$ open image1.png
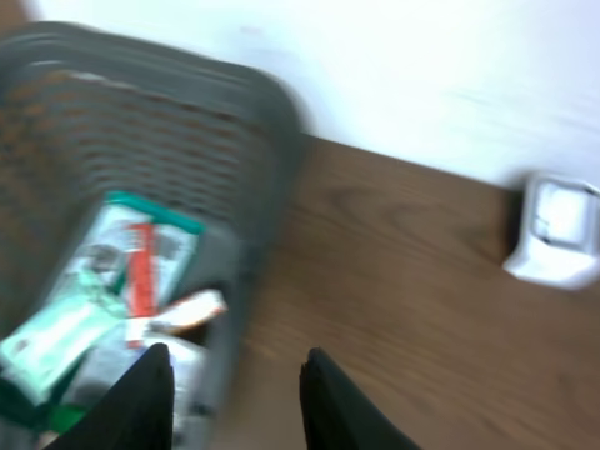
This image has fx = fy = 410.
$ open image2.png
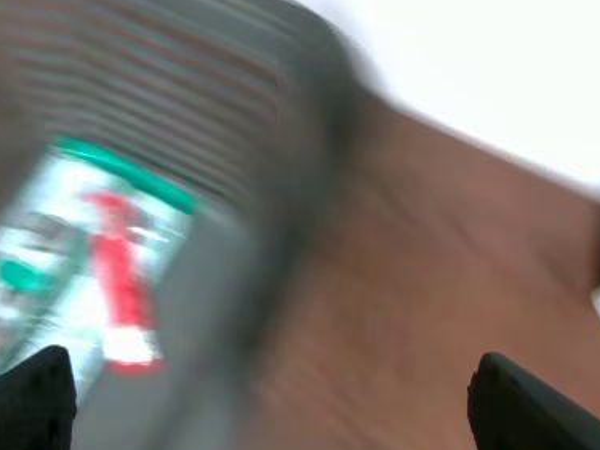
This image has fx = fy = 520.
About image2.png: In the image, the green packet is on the left.
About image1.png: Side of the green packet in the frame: left.
